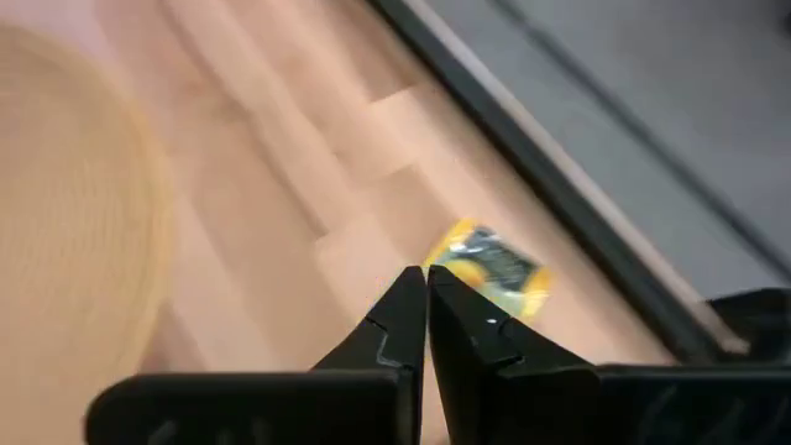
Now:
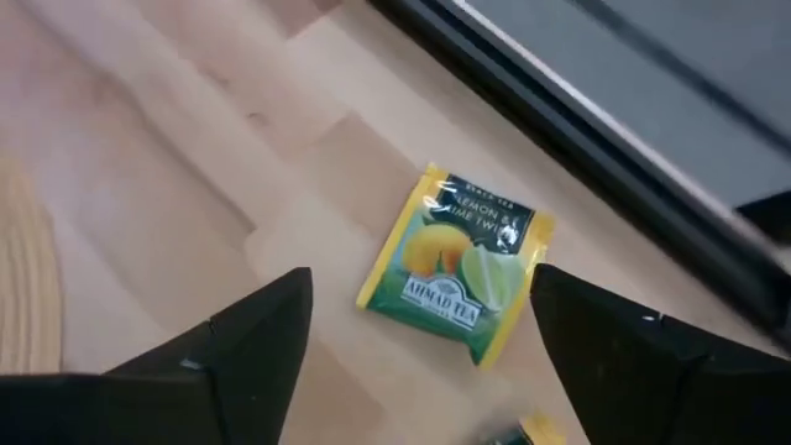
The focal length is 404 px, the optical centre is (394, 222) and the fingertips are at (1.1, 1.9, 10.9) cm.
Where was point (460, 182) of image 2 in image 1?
[485, 235]
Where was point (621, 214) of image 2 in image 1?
[598, 277]
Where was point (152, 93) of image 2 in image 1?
[266, 120]
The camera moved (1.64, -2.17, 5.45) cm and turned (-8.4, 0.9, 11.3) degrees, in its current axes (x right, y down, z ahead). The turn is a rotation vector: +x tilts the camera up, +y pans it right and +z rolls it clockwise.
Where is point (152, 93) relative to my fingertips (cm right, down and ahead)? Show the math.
Match in image 1: (266, 120)
Lens distortion: small
With the camera's turn undone = (266, 120) rotated by (8.4, -0.9, -11.3) degrees = (229, 84)
Disparity in x = 229 - 152 = 77 px
Pixels from centre = 229 - 394 = -165 px
Depth = (focal length * move right - pixels from centre * move ahead) / disparity = (404 * 1.64 - (-165) * 5.45) / 77 = (662.56 - (-899.25)) / 77 = 1561.81 / 77 = 20.3 cm
Right of the camera ~ -12.3 cm
Down from the camera ~ -6.6 cm
Offset = (right, down, depth) - fingertips = (-12.3, -6.6, 20.3) - (1.1, 1.9, 10.9) = (-13.4, -8.5, 9.4) cm
Between the fingers? no
